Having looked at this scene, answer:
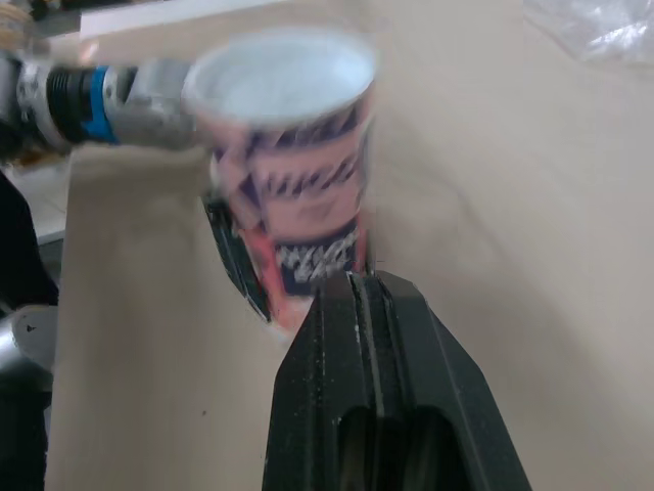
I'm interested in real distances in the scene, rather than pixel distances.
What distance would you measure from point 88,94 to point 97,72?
0.061 ft

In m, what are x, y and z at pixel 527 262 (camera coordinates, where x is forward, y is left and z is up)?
(0.258, -0.129, -0.010)

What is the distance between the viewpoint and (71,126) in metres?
0.289

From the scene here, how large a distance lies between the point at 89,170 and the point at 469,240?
31.0 centimetres

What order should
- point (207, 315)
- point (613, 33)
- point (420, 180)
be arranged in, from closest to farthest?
point (207, 315)
point (420, 180)
point (613, 33)

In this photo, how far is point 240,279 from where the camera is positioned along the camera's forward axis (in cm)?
20.9

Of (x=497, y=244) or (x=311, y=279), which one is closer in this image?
(x=311, y=279)

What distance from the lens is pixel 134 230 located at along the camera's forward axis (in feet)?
0.944

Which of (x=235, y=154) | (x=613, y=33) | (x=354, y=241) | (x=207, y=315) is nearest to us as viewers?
(x=235, y=154)

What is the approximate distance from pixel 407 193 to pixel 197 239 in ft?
0.515

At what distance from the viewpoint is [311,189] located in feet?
0.475

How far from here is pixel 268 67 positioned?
15.3 cm

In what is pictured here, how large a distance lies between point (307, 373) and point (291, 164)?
0.087m

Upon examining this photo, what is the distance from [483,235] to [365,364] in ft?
0.772

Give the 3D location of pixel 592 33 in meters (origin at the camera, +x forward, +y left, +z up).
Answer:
(0.449, -0.299, 0.243)

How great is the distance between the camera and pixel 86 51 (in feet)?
1.620

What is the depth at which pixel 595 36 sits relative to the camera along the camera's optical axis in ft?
1.456

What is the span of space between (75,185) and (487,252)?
322 mm

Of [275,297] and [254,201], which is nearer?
[254,201]

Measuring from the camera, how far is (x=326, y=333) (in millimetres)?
69

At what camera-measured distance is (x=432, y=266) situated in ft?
0.847

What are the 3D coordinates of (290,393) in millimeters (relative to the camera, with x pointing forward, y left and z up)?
(62, 6, -23)

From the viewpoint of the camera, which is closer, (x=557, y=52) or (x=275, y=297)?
(x=275, y=297)
